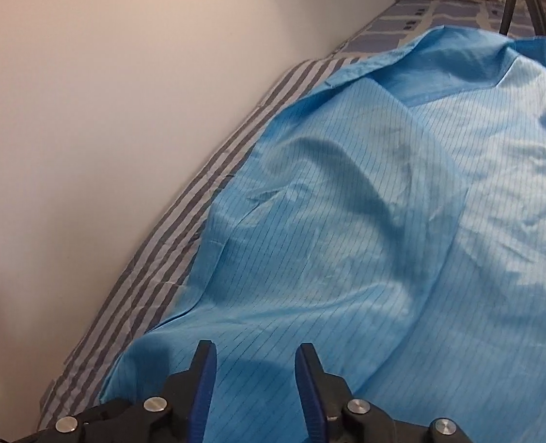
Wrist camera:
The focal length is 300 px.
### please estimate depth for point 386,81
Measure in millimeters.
319 millimeters

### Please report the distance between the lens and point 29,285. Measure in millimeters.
256 millimeters

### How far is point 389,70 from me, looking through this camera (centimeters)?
32.1 centimeters

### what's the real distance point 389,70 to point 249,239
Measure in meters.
0.280 meters

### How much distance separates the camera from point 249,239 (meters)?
0.234 meters

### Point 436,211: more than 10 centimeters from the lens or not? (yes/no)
yes

